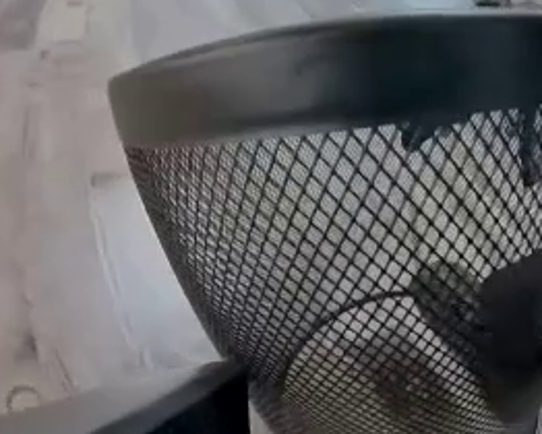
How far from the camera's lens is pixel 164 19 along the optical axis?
2.295 ft

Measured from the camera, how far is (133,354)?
0.306 meters

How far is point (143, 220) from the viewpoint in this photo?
1.300 feet

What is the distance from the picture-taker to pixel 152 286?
35.2 cm

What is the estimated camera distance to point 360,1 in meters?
1.525

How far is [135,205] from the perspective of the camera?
15.95 inches

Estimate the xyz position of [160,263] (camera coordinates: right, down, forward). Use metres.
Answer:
(-0.125, 0.051, 0.370)

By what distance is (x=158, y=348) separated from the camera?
0.316 metres

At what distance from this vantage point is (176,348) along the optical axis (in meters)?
0.321

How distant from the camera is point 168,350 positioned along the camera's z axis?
1.040ft
